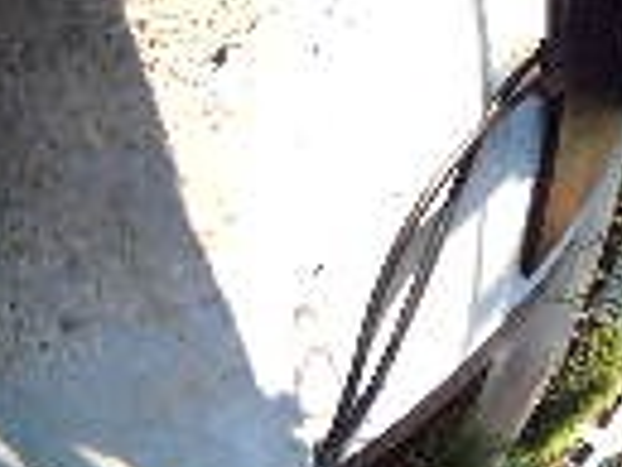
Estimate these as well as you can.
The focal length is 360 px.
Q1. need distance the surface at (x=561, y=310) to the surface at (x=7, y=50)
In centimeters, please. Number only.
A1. 353.7

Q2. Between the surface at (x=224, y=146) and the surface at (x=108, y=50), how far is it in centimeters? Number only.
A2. 4.0

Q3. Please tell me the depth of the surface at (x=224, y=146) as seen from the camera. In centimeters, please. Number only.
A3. 9.5

